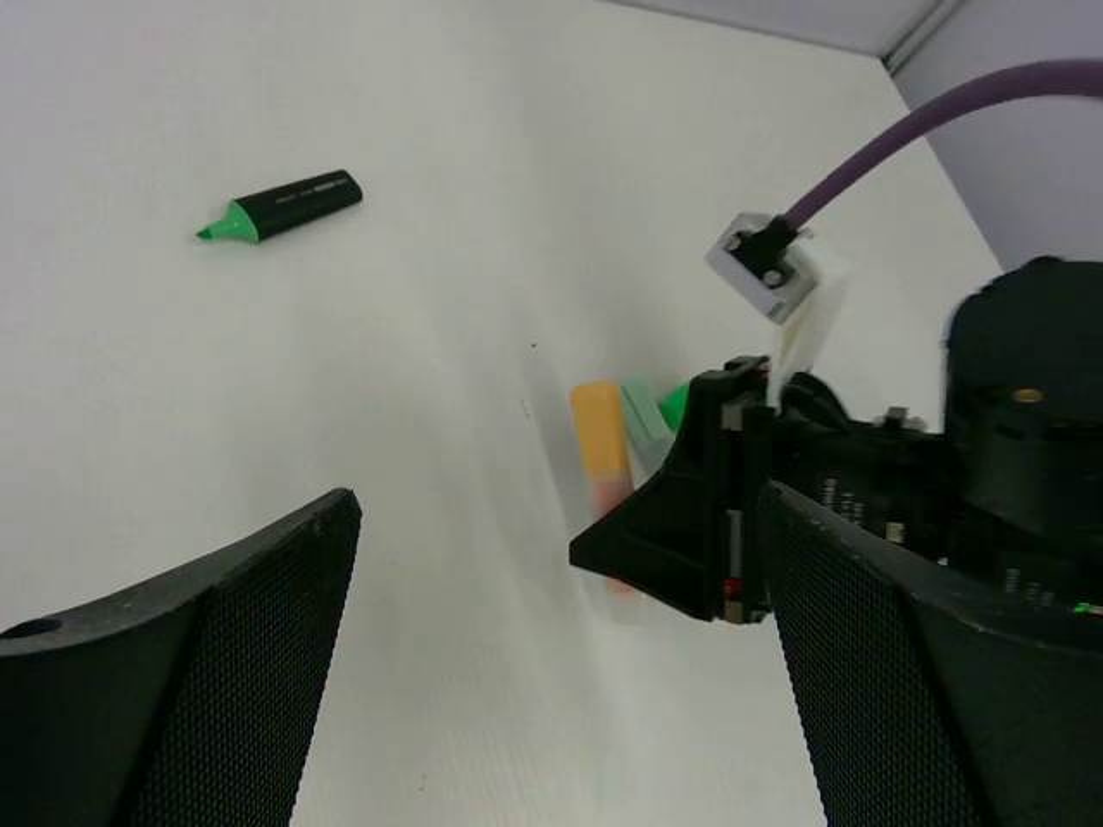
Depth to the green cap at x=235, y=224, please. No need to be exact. 15 in
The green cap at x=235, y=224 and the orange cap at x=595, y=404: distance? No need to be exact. 9 in
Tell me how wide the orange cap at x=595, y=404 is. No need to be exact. 1 in
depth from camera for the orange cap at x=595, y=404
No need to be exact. 13 in
